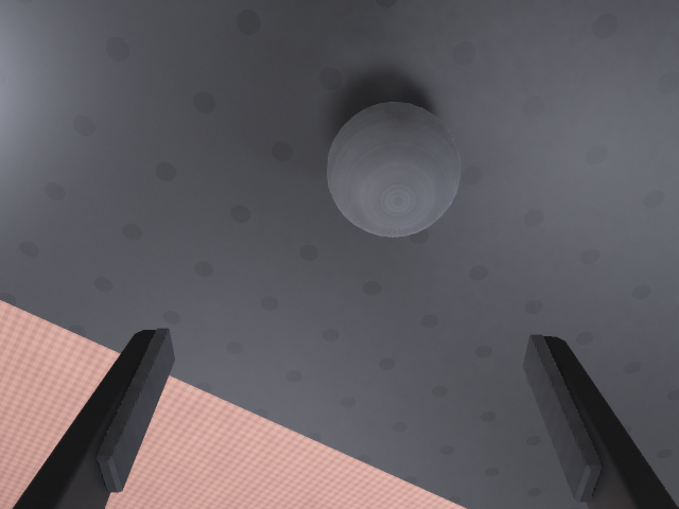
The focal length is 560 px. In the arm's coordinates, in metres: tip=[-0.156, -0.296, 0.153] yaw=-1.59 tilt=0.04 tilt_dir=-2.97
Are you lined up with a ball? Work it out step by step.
Ball: pixel (394, 169)
Where the gripper would land: (347, 153)
Error right in the picture ~ 0.013 m
Error up in the picture ~ -0.001 m
Picture right, in the arm's axes = (cos(yaw), sin(yaw)) = (cos(-1.59), sin(-1.59)) = (-0.019, -1.000)
Picture up, in the arm's axes = (-sin(yaw), cos(yaw)) = (1.000, -0.019)
Move = error right * picture right + error up * picture up = 0.013 * (-0.019, -1.000) + (-0.001) * (1.000, -0.019) = (-0.001, -0.013) m
Goal = tip + move = (-0.156, -0.296) + (-0.001, -0.013) = (-0.157, -0.309) m
Distance to move = sqrt((-0.001)**2 + (-0.013)**2) = 0.013 m
Lined up (within 0.02 m)? 0.013 < 0.02, so yes
